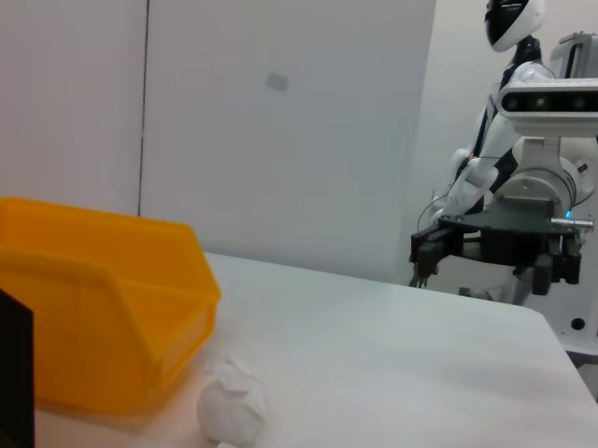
I'd like the distance from the camera to the spot at (559, 18). 2265 mm
Say how far the spot at (405, 295) is from the spot at (96, 36). 514 mm
Estimate how far from the lens the spot at (183, 249) is. 506 mm
Compared with the spot at (96, 36), is the spot at (434, 171) closer to the camera? Write 1 for yes and 0 for no. 0
